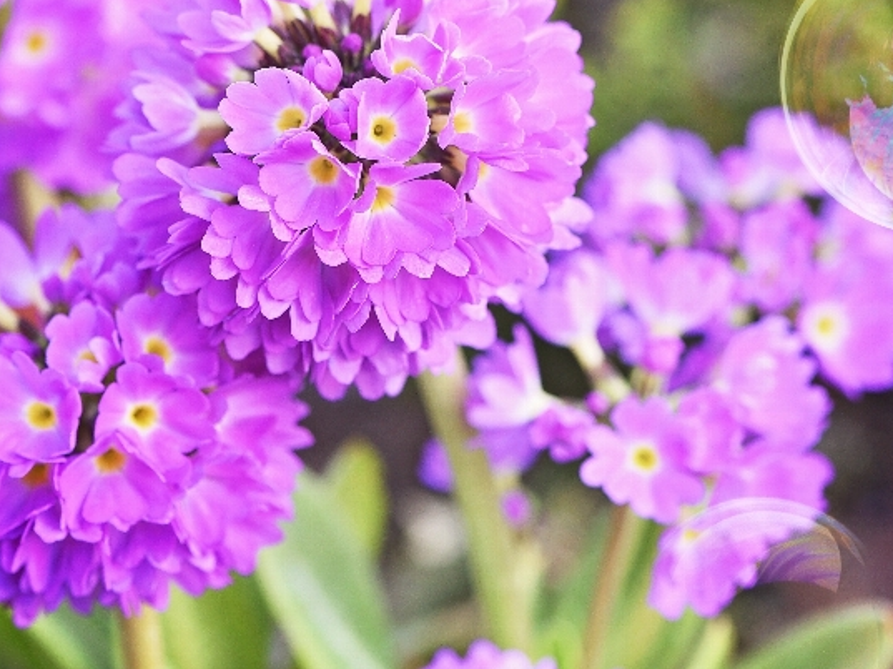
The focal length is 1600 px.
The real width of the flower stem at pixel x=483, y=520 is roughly 0.6 cm.
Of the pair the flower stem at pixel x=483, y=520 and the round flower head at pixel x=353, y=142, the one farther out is the flower stem.
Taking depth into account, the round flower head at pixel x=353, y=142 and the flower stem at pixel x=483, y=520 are 9.2 cm apart.
